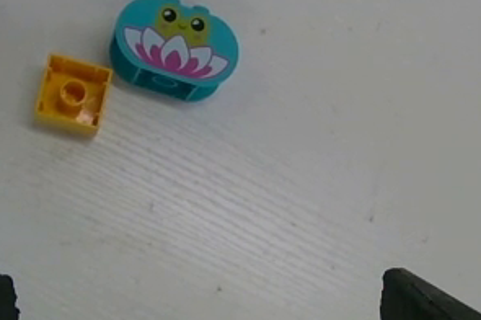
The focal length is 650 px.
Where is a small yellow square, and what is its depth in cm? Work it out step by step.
Location: (74, 92)
Endpoints: (64, 128), (81, 63)
Apparent span = √((81 - 64)² + (128 - 63)²) = 67 px
Real span ≈ 3.4 cm
Distance = focal length · real span / apparent span = 650 · 3.4 / 67 = 33.0 cm
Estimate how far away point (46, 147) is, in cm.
32.9
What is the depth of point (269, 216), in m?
0.357
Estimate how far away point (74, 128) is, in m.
0.320
